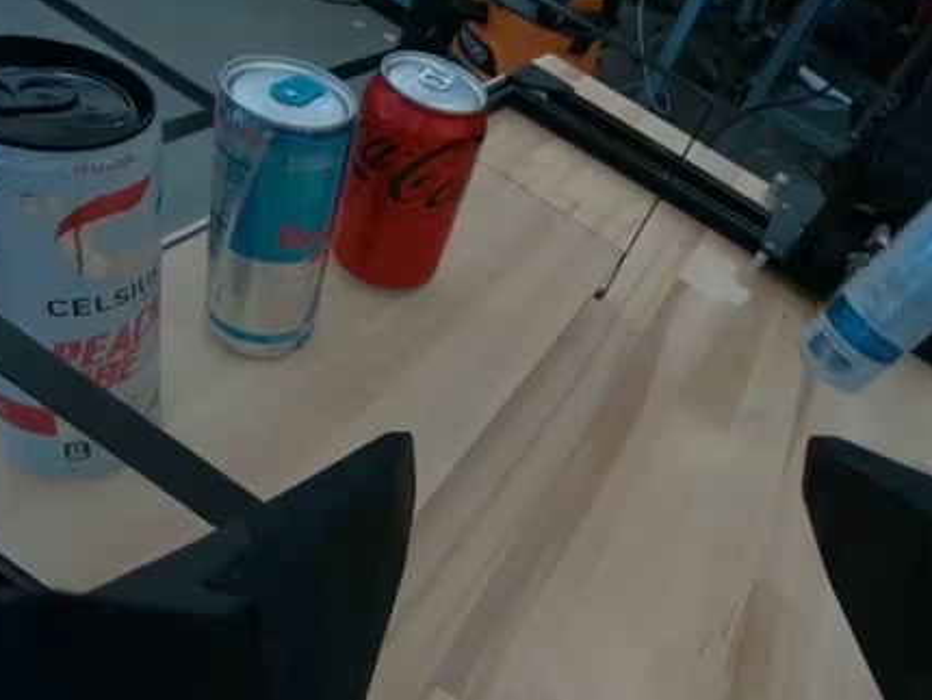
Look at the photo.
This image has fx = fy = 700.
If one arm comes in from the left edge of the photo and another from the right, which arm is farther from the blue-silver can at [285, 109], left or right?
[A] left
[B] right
B
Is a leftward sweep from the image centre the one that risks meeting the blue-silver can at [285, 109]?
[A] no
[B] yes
B
